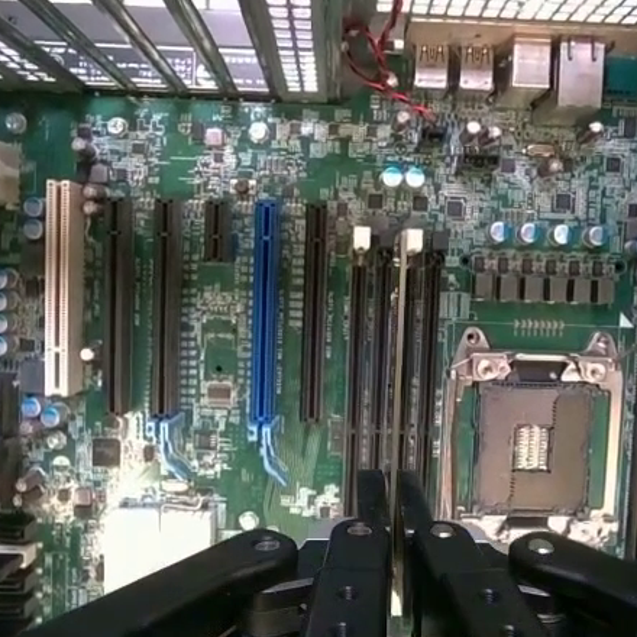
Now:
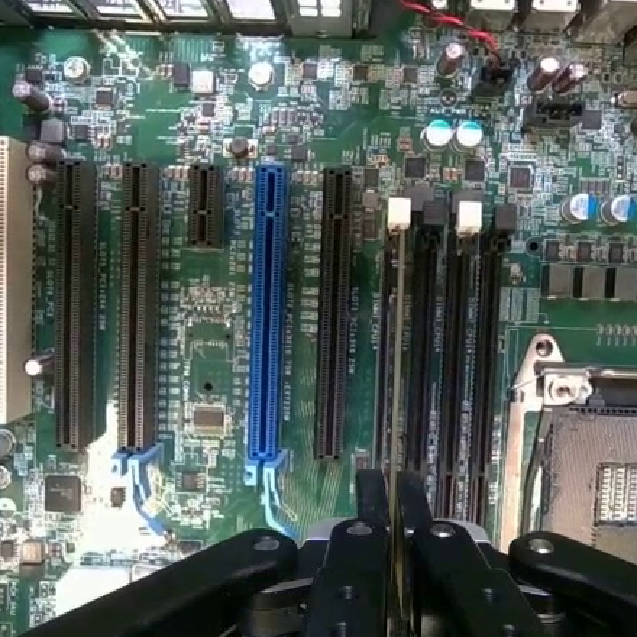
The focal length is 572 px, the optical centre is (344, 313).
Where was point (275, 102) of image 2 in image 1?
[269, 152]
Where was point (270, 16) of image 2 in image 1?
[264, 87]
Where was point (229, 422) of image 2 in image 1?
[235, 395]
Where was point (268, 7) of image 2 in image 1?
[262, 80]
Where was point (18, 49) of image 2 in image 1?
[71, 112]
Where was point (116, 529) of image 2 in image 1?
[148, 478]
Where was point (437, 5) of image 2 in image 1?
[390, 82]
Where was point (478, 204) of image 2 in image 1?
[420, 231]
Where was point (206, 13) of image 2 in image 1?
[215, 84]
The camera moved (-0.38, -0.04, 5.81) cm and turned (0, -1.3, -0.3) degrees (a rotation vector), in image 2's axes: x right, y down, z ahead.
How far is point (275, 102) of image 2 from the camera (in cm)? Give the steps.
Same point in image 1: (269, 152)
Lens distortion: small
Without the rotation = (269, 152) rotated by (0, 1.3, 0.3) degrees = (283, 152)
Parallax in y = 152 - 102 = 50 px
Pixels from centre = 152 - 313 = -161 px
Depth = (focal length * move down - pixels from centre * move ahead) / parallax = (572 * (-0.04) - (-161) * 5.81) / 50 = (-22.88 - (-935.41)) / 50 = 912.53 / 50 = 18.3 cm
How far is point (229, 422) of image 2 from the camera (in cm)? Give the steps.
Same point in image 1: (235, 395)
Lens distortion: small
Without the rotation = (235, 395) rotated by (0, 1.3, 0.3) degrees = (248, 394)
Parallax in y = 394 - 422 = -28 px
Pixels from centre = 394 - 313 = 81 px
Depth = (focal length * move down - pixels from centre * move ahead) / parallax = (572 * (-0.04) - 81 * 5.81) / (-28) = (-22.88 - 470.61) / (-28) = -493.49 / (-28) = 17.6 cm
